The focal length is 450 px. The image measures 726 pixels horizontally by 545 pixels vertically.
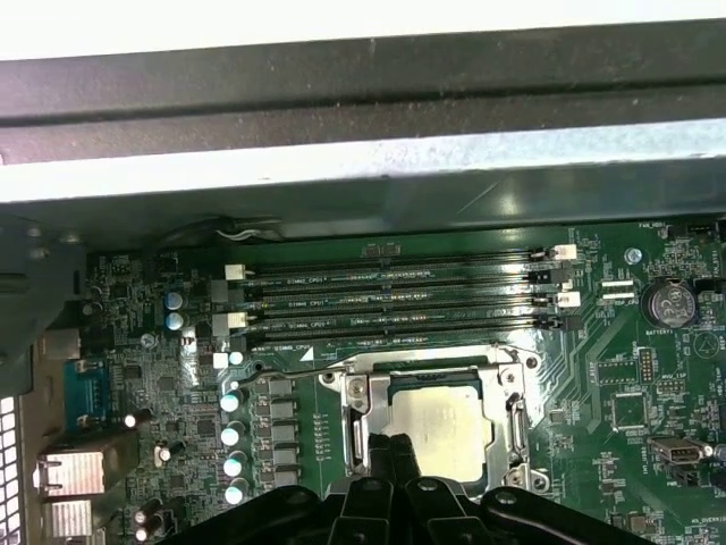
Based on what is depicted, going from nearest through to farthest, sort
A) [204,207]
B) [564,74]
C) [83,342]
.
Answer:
[564,74] < [204,207] < [83,342]

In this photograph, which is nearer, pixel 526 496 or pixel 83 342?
pixel 526 496

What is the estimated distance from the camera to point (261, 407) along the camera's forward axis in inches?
8.06

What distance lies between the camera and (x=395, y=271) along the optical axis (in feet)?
0.680

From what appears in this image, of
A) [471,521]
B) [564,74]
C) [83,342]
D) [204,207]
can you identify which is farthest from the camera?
[83,342]

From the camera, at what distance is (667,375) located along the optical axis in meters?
0.209

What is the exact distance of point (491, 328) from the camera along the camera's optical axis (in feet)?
0.678

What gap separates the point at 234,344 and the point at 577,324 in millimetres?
145

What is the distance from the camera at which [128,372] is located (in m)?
0.204

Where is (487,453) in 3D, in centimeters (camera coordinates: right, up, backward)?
(5.5, -7.8, -19.9)

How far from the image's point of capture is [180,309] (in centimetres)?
20.5

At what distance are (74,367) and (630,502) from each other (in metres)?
0.261

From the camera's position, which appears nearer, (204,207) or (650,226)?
(204,207)

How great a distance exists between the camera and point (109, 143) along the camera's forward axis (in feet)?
0.195

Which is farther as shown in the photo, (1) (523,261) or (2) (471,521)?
(1) (523,261)

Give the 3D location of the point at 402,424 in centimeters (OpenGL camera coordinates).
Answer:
(1.7, -6.4, -19.8)

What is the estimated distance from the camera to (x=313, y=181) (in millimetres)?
61

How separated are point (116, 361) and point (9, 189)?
6.62 inches

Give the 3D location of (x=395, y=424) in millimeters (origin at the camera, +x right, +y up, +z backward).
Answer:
(14, -65, -198)

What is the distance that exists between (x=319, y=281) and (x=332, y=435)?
0.071m

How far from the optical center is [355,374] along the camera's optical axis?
20.2 centimetres

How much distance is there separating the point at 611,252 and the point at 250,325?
171 mm

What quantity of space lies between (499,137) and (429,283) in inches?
5.85
